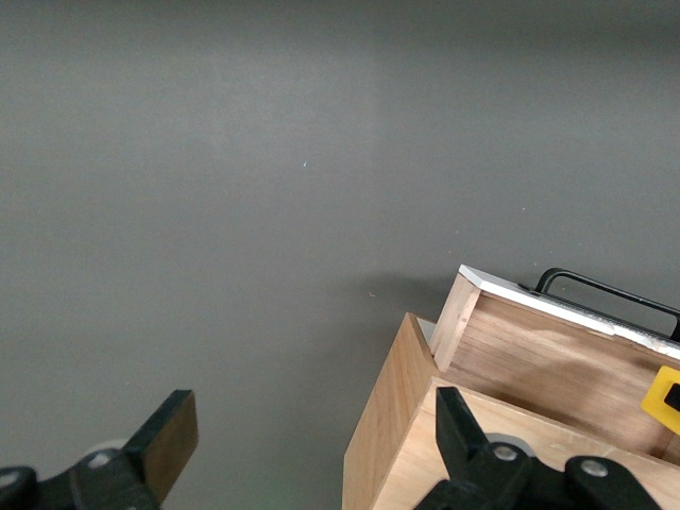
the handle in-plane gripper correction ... 23.1 centimetres right and 2.1 centimetres up.
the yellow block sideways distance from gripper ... 30.2 centimetres right.
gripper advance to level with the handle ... 27.7 centimetres.
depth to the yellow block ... 37.4 centimetres.
